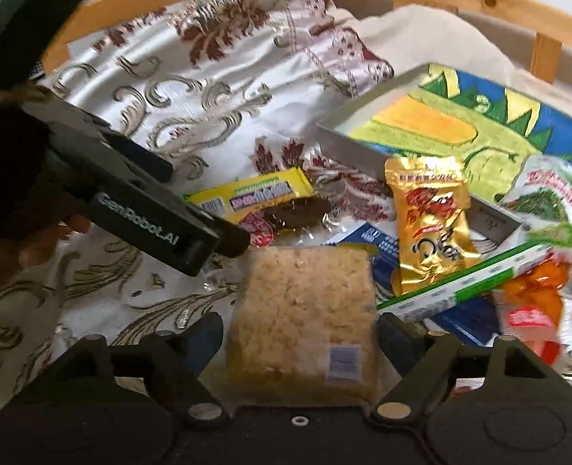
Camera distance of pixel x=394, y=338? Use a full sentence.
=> Relative to the camera, pixel x=394, y=338 sits at a depth of 11 centimeters.
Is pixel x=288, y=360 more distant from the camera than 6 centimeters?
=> Yes
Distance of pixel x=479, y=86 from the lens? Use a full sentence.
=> The camera is separated from pixel x=479, y=86 by 35 centimeters.
